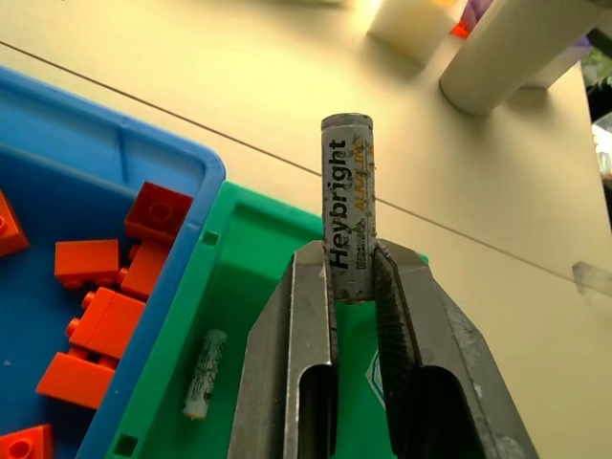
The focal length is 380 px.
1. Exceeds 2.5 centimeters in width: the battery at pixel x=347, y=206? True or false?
false
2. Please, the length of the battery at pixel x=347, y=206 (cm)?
Around 4.6 centimeters, longest side.
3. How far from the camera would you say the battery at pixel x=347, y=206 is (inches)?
I'd estimate 3.7 inches.
